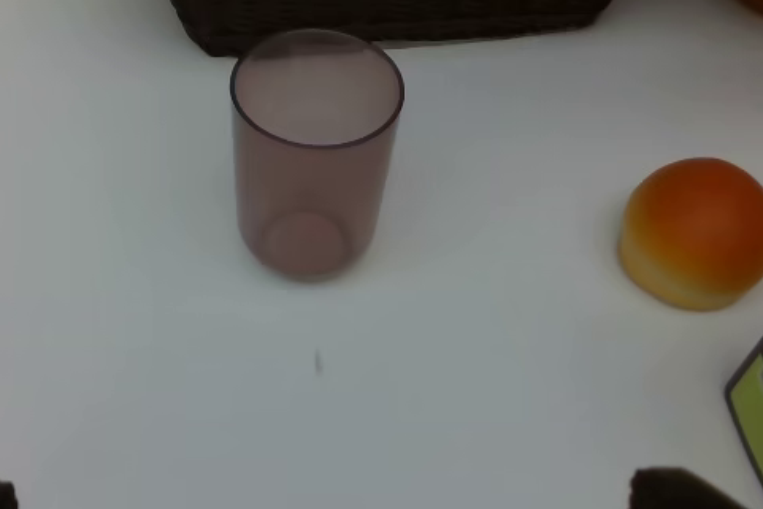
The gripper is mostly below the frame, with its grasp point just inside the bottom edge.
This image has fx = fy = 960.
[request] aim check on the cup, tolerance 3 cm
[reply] yes
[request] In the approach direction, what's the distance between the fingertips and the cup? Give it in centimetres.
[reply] 29.3
